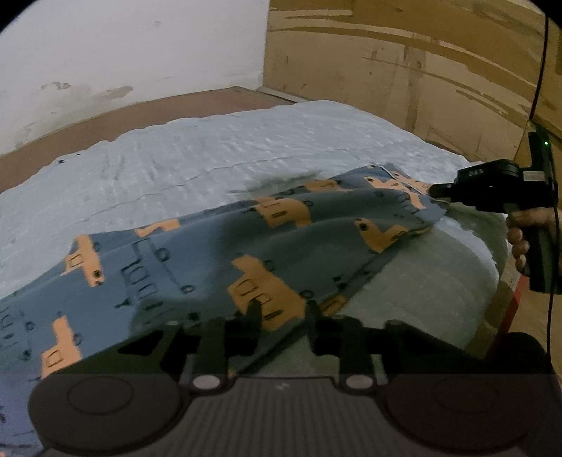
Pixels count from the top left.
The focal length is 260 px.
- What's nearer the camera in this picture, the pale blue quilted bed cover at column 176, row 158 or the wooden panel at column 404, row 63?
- the pale blue quilted bed cover
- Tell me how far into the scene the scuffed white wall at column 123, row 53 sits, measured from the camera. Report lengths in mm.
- 791 mm
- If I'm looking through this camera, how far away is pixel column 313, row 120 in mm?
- 563 mm
